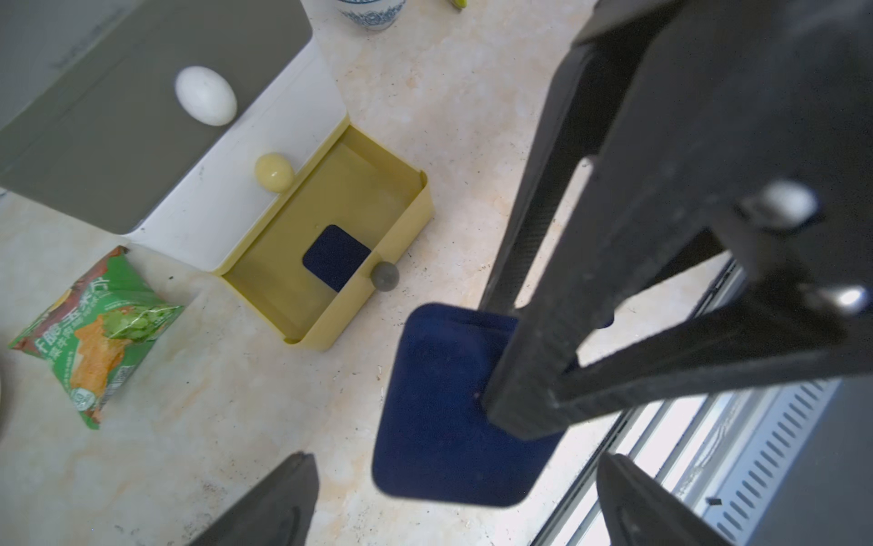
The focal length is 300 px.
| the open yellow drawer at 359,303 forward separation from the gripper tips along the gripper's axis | 21.5 cm |
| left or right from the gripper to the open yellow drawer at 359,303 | left |
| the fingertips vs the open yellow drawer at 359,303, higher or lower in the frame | lower |
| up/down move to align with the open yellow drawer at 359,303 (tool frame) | 6.8 cm down |
